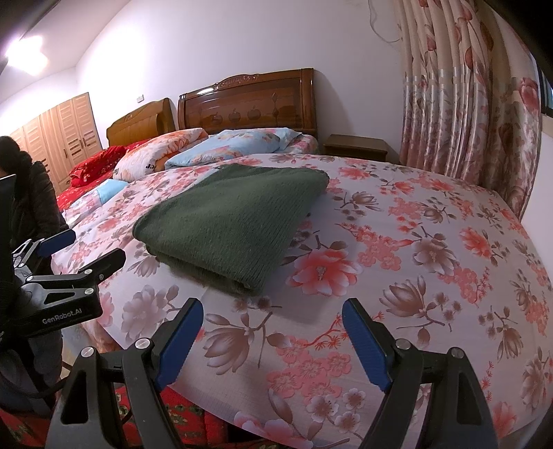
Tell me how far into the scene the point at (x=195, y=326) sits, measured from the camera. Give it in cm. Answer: Close to 10.5 centimeters.
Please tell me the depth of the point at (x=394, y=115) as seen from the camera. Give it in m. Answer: Roughly 1.286 meters from the viewpoint.
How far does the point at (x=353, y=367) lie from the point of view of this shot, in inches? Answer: Estimated at 6.0 inches.
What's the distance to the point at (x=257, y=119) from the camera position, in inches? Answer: Somewhere near 66.2 inches.
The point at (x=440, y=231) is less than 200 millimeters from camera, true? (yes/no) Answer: no
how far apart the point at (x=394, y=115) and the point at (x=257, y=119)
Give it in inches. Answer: That's roughly 46.9 inches.
